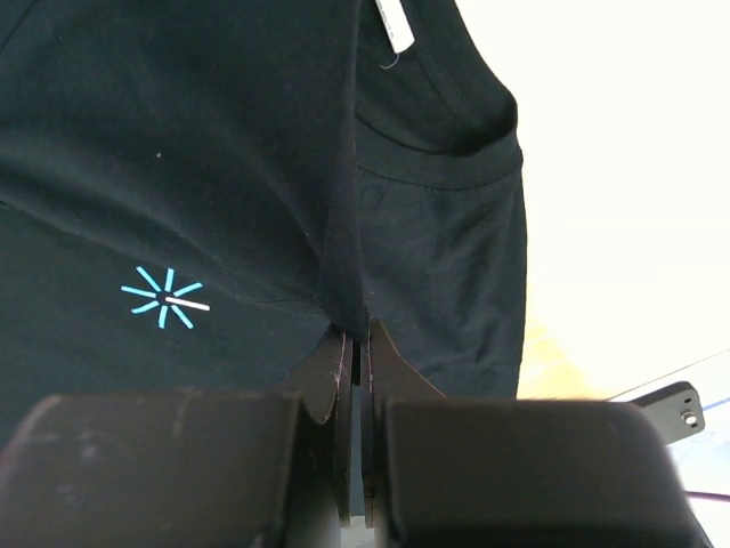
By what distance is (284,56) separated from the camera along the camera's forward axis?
0.21 meters

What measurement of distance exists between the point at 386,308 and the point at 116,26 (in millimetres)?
213

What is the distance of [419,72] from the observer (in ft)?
0.76

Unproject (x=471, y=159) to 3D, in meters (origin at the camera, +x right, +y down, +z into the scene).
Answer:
(0.058, -0.063, 0.247)

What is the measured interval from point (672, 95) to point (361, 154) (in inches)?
7.02

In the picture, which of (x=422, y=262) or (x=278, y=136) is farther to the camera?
(x=422, y=262)

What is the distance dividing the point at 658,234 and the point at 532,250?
0.09 m

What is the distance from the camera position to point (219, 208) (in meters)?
0.24

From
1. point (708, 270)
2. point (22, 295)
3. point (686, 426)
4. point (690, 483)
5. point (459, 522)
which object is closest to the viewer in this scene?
point (459, 522)

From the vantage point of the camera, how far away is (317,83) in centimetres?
21.4

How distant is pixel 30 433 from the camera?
0.03 m

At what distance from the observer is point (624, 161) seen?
268mm

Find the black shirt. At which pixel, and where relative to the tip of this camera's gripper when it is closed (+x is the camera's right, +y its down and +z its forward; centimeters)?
[229,137], offset (-6.6, -8.6, 7.5)

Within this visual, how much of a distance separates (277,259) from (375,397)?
18.0 centimetres

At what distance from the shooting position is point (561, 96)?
0.801 feet

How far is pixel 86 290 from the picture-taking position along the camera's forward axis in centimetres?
28.7

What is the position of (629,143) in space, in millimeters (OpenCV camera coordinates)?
(155, -77, 262)
